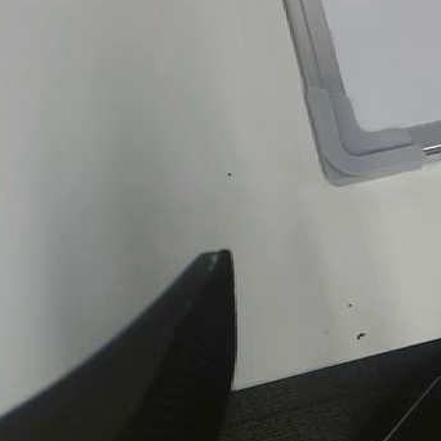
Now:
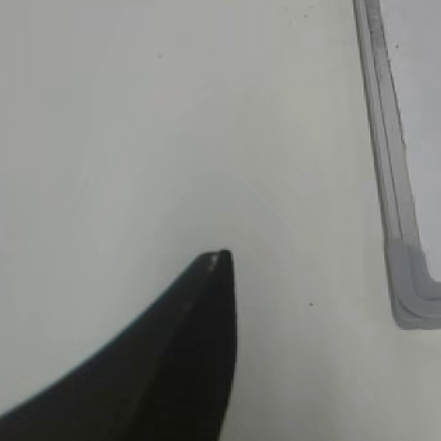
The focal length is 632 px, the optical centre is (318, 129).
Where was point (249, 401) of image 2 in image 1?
hidden
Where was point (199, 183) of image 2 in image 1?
[68, 48]
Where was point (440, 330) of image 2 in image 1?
[374, 180]
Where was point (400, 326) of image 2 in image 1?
[331, 183]
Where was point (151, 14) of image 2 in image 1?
out of view
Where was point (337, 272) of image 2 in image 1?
[253, 134]
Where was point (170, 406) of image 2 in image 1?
on the gripper
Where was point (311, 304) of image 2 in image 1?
[229, 175]
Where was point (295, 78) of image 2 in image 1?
out of view
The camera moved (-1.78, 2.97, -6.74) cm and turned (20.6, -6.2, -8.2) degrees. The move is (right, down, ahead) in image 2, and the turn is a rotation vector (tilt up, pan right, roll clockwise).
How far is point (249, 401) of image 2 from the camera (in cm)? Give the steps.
Same point in image 1: hidden, so can't triangulate
Depth by eye ≈ 32.8 cm
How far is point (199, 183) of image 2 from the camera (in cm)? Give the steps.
Same point in image 1: (68, 48)
Lens distortion: small
Without the rotation = (68, 48) rotated by (-20.6, 6.2, 8.2) degrees = (140, 247)
Disparity in y = 247 − 183 = 64 px
Pixels from centre = 247 − 129 = 118 px
Depth = (focal length × move down − pixels from centre × move ahead) ÷ disparity = (632 × 2.97 − 118 × (-6.74)) ÷ 64 = (1877.04 − (-795.32)) ÷ 64 = 2672.36 ÷ 64 = 41.8 cm
